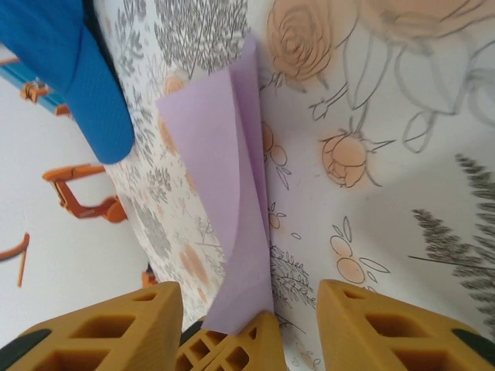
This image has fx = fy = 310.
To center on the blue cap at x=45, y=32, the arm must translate left.
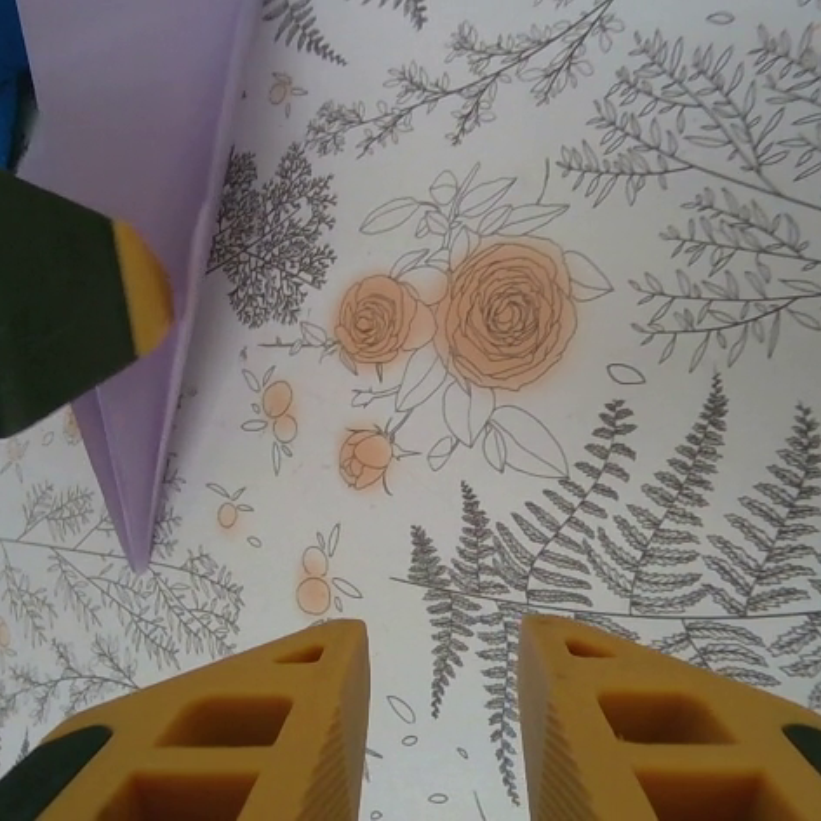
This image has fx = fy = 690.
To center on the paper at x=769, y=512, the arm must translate right.
